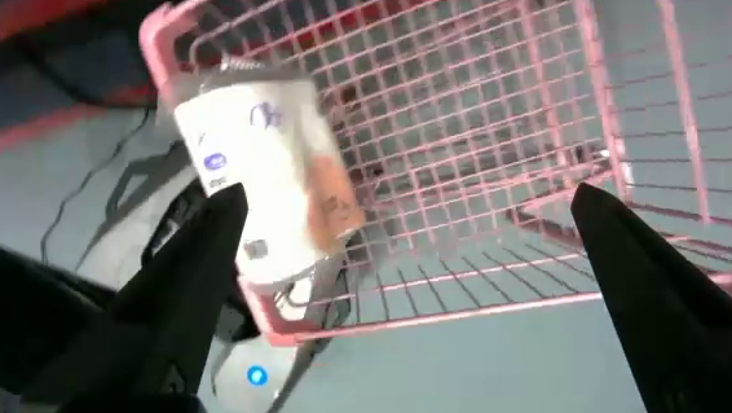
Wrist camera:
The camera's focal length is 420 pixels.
<question>Has the white roll pack at 267,201 got more than 680 mm of space between it and the camera? Answer yes or no.</question>
<answer>no</answer>
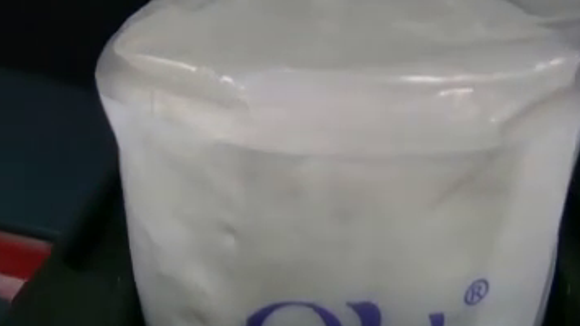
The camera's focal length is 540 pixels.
<question>Has pixel 4,23 got more than 200 mm of space between it and the camera? Answer yes or no.</question>
<answer>yes</answer>
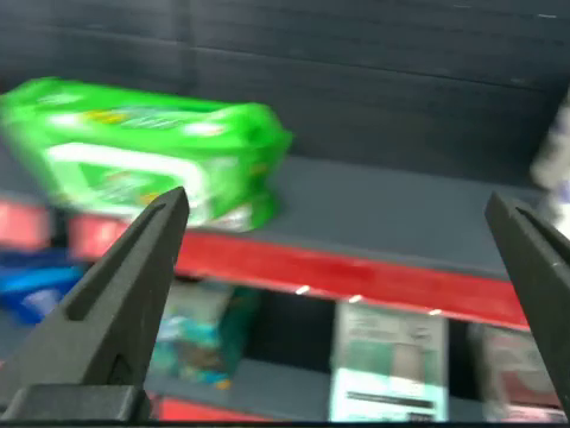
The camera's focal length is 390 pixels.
<question>Has the green wipes pack at 139,155 got more than 600 mm of space between it and the camera? Answer yes or no.</question>
<answer>no</answer>
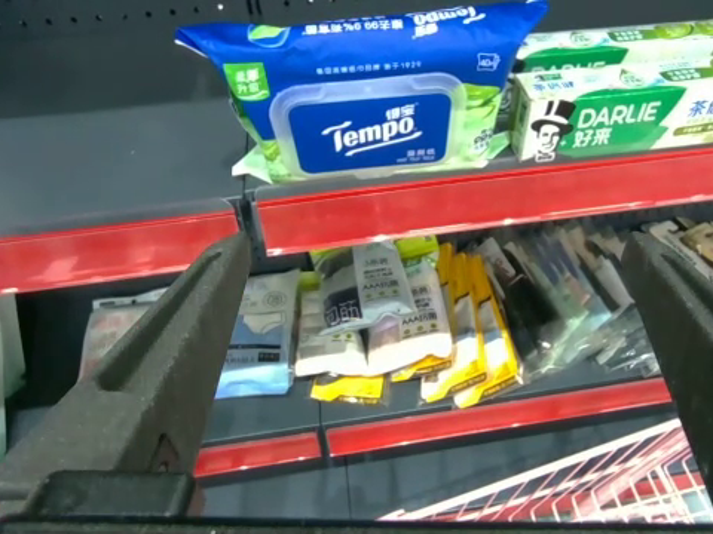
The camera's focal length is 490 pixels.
<question>Has pixel 416,208 got more than 220 mm of space between it and the camera? Answer yes or no.</question>
<answer>yes</answer>
